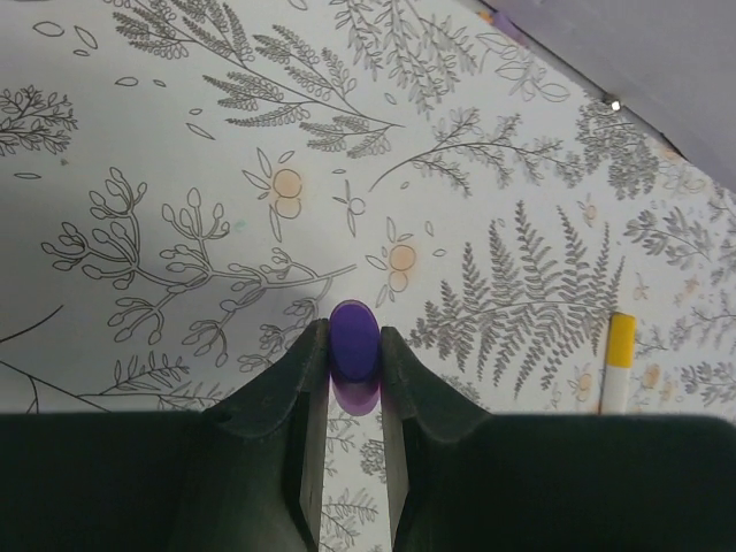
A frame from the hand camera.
Prompt: Could you estimate how much farther the point at (188, 332) is from the camera than the point at (31, 99)?
Response: approx. 30mm

Prompt: what depth is the small purple pen cap at (354, 340) at
Response: approx. 126mm

Prompt: Depth reading at the point at (344, 185)?
Response: approx. 171mm

Prompt: Please estimate how far the small purple pen cap at (354, 340) lies from the point at (182, 262).
Response: approx. 65mm

Prompt: Hey, which is nearer the camera, the point at (499, 372) or the point at (182, 262)?
Response: the point at (182, 262)

Prompt: what depth is the point at (314, 308) at
Response: approx. 173mm

Prompt: How far would I have to move to get from the point at (31, 99) to the point at (188, 332) in a straight line?
Response: approx. 80mm

Prompt: From this vantage point, how far off is the point at (360, 460)?
Response: approx. 195mm

